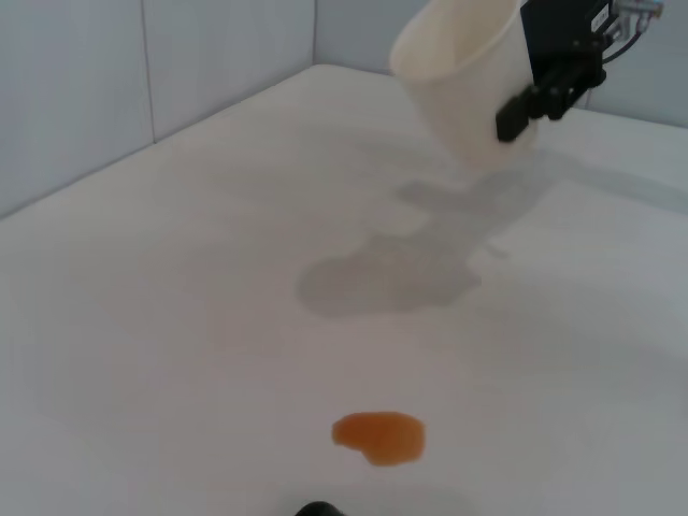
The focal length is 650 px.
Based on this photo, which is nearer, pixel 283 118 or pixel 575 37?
pixel 575 37

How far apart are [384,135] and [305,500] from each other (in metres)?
0.49

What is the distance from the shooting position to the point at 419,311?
0.45 metres

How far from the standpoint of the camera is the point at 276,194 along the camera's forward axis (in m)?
0.58

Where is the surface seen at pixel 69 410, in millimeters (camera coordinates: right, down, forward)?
(-140, 78, 345)

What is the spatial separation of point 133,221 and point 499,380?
304mm

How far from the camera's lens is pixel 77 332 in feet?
1.31

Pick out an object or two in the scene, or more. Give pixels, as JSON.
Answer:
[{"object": "cup", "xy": [462, 75]}]

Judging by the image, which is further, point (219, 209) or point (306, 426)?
point (219, 209)

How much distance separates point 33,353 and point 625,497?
32.7 centimetres

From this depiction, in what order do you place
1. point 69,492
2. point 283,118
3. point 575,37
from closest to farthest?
point 69,492 → point 575,37 → point 283,118

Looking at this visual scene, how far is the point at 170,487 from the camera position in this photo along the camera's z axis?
0.31m

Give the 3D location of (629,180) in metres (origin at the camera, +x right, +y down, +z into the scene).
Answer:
(0.294, -0.081, 0.664)

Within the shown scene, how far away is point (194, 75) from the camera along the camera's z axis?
67.9 cm

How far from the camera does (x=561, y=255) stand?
0.52m

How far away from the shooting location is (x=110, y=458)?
0.32 m

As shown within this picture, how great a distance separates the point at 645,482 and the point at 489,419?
8.1cm

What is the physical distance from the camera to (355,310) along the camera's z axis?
440 millimetres
